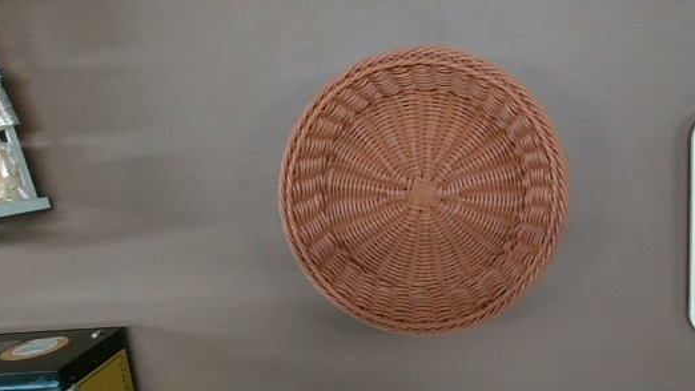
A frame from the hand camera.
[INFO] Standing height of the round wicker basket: 2.4 inches
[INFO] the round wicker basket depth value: 22.2 inches
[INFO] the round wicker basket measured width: 11.4 inches
